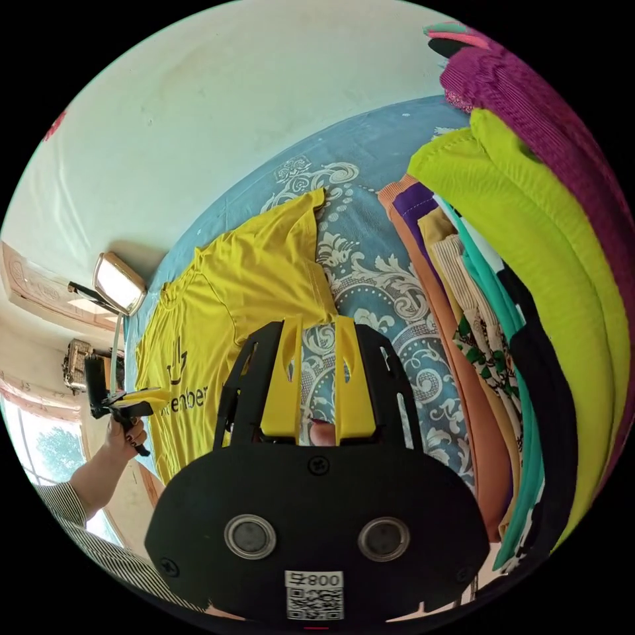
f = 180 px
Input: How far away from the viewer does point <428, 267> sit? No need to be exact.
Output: 7 inches, roughly.
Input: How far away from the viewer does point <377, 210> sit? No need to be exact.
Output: 11 inches, roughly.
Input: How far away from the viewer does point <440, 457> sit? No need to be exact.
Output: 6 inches, roughly.
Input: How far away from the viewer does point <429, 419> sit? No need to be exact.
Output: 7 inches, roughly.
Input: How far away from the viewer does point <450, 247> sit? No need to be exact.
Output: 5 inches, roughly.
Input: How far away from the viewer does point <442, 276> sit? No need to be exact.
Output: 6 inches, roughly.
